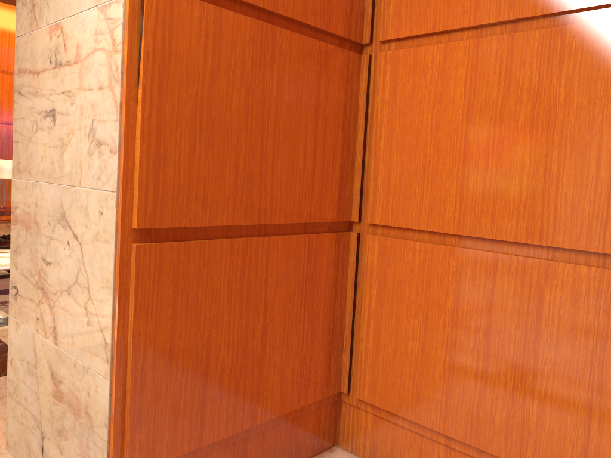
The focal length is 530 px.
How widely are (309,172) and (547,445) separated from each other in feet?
4.33

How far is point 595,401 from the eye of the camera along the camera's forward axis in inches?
68.0

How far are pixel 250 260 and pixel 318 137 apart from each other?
601 mm

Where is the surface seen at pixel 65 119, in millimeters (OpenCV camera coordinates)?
(-860, -316, 1894)

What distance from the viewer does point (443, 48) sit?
2100 mm

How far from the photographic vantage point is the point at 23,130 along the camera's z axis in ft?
7.15

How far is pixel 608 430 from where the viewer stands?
5.58 ft

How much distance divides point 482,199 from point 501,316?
436 mm

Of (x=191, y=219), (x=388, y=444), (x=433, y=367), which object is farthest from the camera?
(x=388, y=444)

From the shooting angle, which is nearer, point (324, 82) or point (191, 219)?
point (191, 219)

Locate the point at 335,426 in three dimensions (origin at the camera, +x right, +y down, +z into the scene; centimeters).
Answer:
(14, 104, 253)

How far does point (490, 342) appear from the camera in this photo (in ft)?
6.46

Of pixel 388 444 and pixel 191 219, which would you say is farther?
pixel 388 444

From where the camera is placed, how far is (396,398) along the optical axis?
7.41 ft

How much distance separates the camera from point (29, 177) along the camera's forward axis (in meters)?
2.14

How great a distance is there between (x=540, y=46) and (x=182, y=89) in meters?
1.24

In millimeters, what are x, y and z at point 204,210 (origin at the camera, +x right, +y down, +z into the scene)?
(-349, 8, 1823)

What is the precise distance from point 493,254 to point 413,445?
91cm

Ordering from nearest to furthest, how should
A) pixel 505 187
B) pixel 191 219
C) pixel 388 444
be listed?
pixel 191 219, pixel 505 187, pixel 388 444

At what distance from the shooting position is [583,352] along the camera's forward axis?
5.74 ft

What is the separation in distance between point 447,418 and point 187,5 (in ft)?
5.92

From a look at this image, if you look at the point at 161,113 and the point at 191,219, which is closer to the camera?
the point at 161,113

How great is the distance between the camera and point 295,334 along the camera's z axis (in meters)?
2.21
